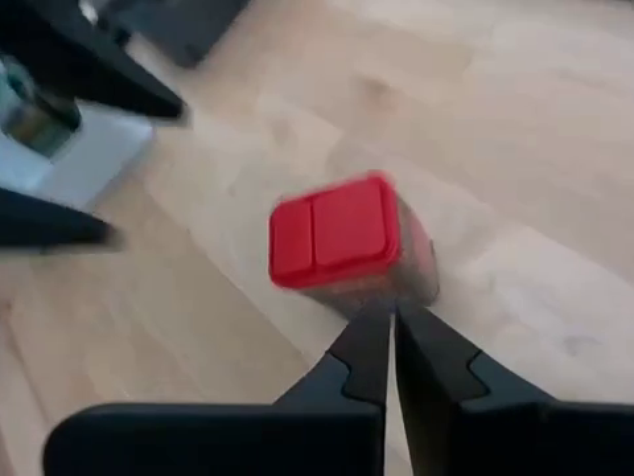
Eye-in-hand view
The real-world distance between the point at 505,110 and the point at 431,279 is approximately 12.4 centimeters.
Taking the point at 588,274 as the reference, the point at 495,57 is farther away by 7.3 centimeters.
The depth gap between the point at 431,279 and the farther point at 196,105 is 19.5 centimeters.
Looking through the camera, the point at 164,156 is about 42.0 centimeters away.
